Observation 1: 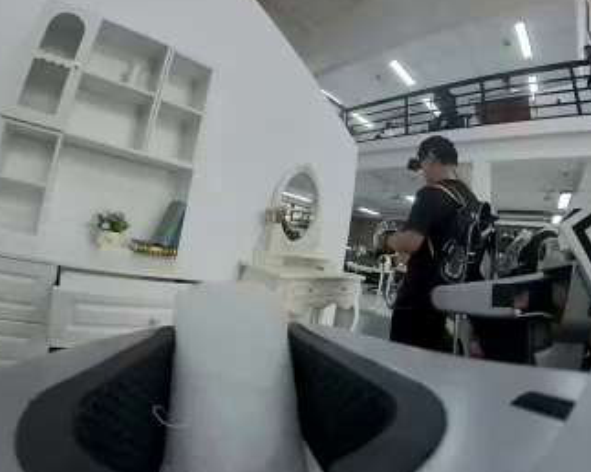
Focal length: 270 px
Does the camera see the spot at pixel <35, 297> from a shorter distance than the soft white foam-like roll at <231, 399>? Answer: No.
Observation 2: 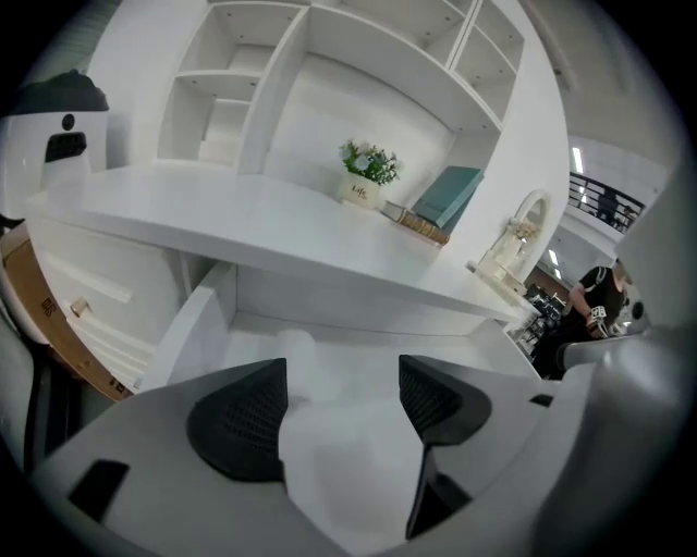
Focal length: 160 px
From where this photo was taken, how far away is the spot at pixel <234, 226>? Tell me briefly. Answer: It's roughly 0.10 metres from the lens.
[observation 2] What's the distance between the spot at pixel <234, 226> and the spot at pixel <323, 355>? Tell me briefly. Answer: approx 0.17 metres
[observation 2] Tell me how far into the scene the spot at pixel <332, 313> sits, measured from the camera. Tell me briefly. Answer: 0.22 metres, roughly.
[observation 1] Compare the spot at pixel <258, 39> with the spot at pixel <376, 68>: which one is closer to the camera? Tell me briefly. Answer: The spot at pixel <258, 39>, I think.
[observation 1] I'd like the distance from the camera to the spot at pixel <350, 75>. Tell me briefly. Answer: I'd estimate 5.66 metres.
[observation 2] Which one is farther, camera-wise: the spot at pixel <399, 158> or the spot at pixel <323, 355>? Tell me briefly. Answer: It's the spot at pixel <399, 158>.
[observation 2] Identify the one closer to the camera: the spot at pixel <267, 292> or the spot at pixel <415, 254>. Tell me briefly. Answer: The closer one is the spot at pixel <267, 292>.
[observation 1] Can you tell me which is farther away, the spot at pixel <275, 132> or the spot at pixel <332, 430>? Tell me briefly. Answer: The spot at pixel <275, 132>, by depth.
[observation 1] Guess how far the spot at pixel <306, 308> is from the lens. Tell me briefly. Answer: Depth: 1.90 metres.
